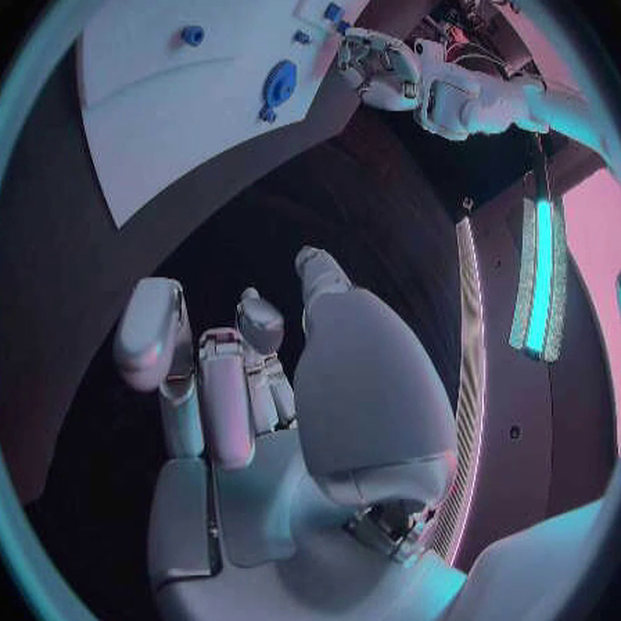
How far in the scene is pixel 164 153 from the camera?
13.1cm

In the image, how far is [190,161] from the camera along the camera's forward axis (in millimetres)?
174

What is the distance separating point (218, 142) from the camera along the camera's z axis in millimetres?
194

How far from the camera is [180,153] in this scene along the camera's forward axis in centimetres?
15.2

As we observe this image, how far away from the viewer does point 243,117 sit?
0.648 ft

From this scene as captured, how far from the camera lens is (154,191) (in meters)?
0.151

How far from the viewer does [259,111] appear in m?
0.215
